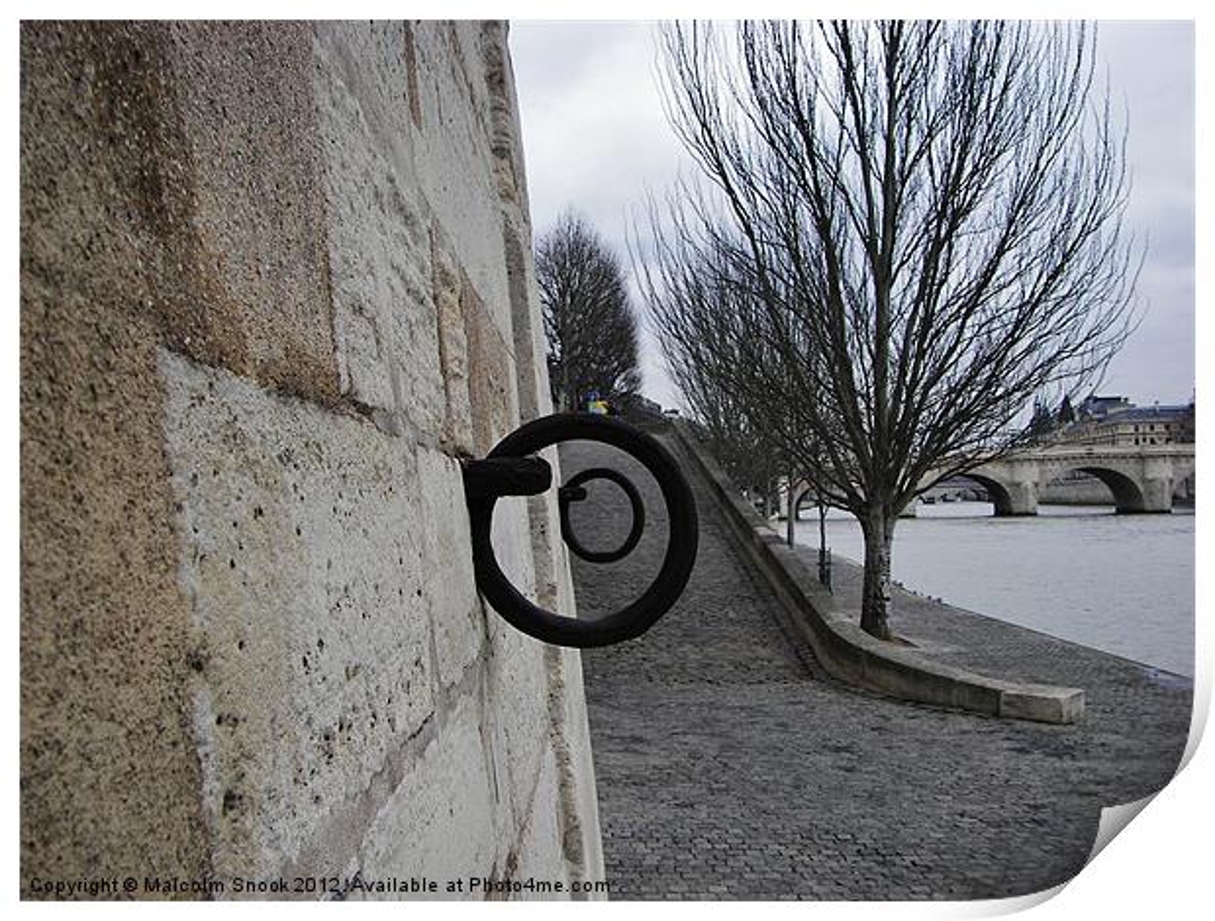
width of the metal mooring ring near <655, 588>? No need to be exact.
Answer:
31 centimeters
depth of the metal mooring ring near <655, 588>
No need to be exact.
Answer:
205 centimeters
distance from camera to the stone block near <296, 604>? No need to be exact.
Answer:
149 centimeters
